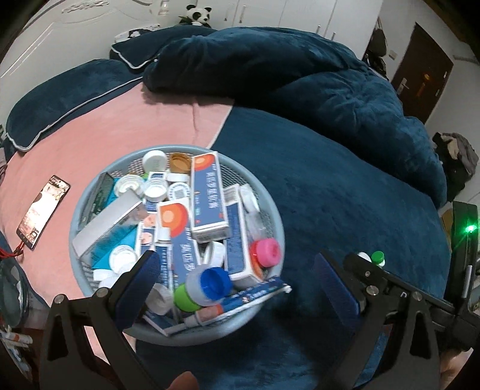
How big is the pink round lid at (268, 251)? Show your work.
True size ≈ 2.9 cm
Opposite edges: (265, 238), (272, 266)
Apparent size = √((272 − 265)² + (266 − 238)²) = 29 px
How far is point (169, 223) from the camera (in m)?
0.175
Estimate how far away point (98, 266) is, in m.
0.139
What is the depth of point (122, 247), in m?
0.148
